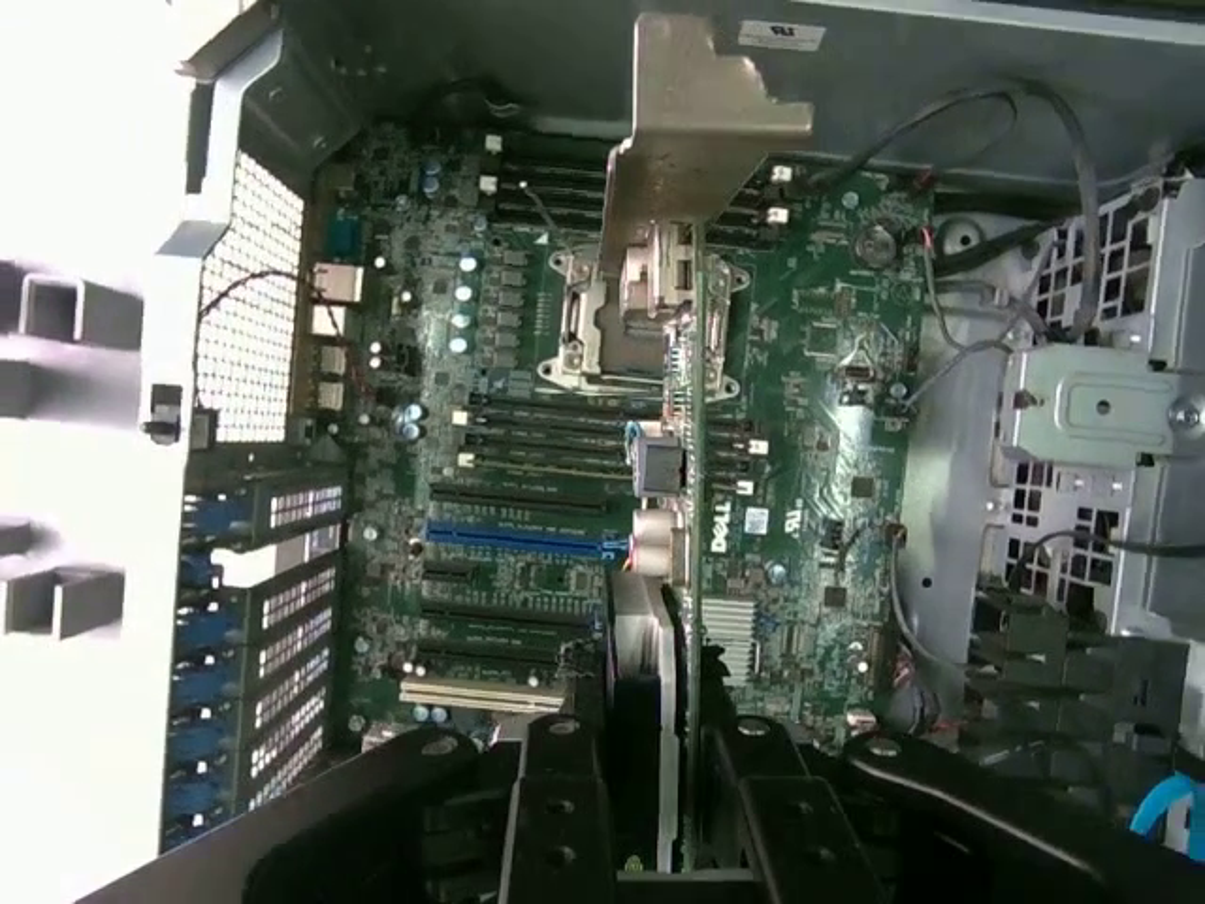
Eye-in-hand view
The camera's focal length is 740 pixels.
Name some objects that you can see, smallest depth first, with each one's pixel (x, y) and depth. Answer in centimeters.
metal hard drive bracket: [1062, 403]; 30.4 cm
black cable: [1085, 315]; 30.6 cm
black cable: [899, 613]; 34.4 cm
black cable: [829, 179]; 34.6 cm
black cable: [1015, 577]; 35.4 cm

